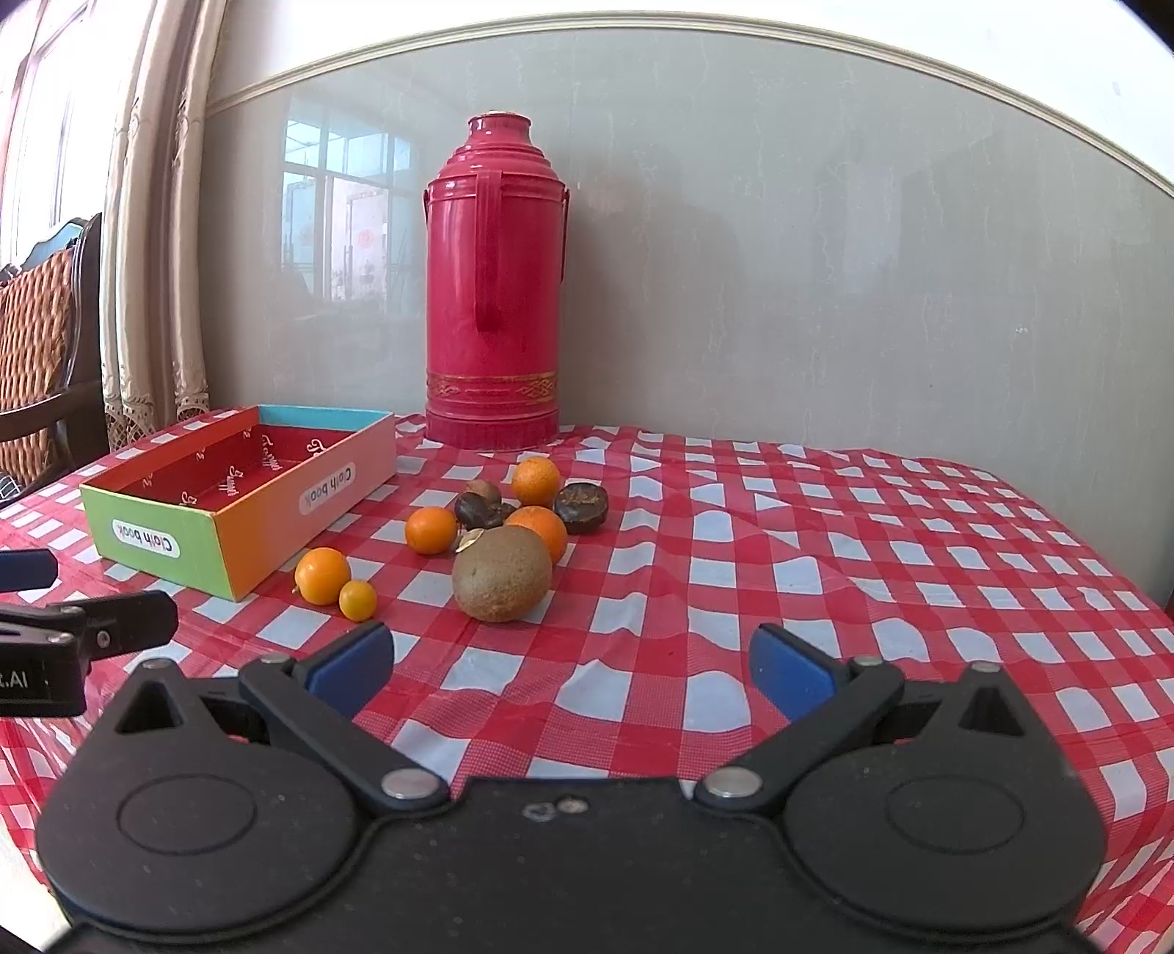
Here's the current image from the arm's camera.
If the robot picked up the tall red thermos, it would carry it to the larger kumquat by moving it to the left in the frame.
the depth move for the tall red thermos to reach the brown kiwi, relative to the camera, is closer
Relative to the tall red thermos, the larger kumquat in camera depth is closer.
